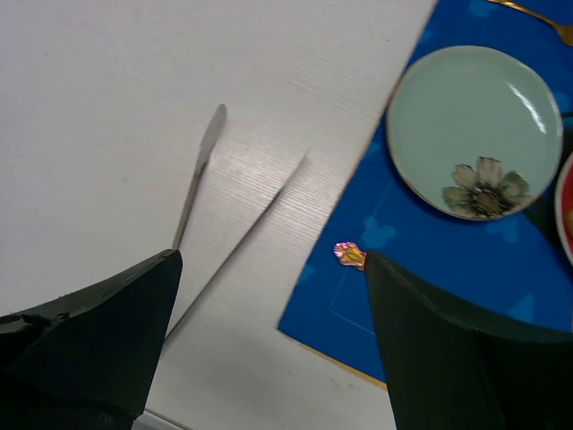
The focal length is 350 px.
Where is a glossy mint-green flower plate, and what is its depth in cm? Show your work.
Position in the image: (476, 127)
Edge pixels: (395, 93), (554, 172)
Span in pixels = √((554 - 395)² + (172 - 93)²) = 178 px
Real span ≈ 19.7 cm
Depth = focal length · real span / span in pixels = 350 · 19.7 / 178 = 38.7 cm
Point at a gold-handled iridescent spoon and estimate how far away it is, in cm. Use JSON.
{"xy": [560, 30], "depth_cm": 41.9}
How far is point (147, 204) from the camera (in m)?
0.38
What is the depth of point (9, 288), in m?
0.37
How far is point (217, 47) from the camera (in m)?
0.40
